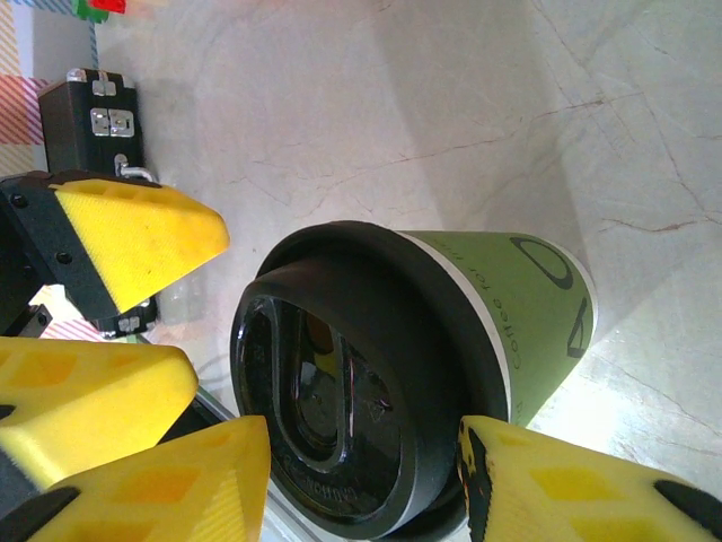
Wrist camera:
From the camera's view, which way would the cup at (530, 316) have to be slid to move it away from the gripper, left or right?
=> Right
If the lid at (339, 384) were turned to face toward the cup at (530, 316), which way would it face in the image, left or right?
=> Right
